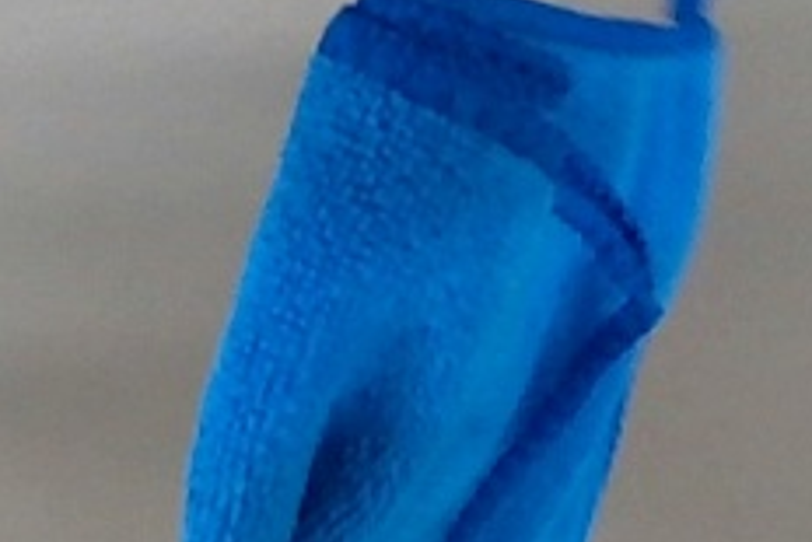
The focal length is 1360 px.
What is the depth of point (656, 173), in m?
0.153
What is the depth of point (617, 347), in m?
0.153
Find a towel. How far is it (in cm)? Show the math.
Pixel: (474, 239)
Edges: (237, 300), (625, 392)
Apparent size = √((625 - 237)² + (392 - 300)²) = 399 px
Real size ≈ 4.6 cm
Distance from the camera = focal length · real size / apparent size = 1360 · 4.6 / 399 = 15.7 cm
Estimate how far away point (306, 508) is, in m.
0.147
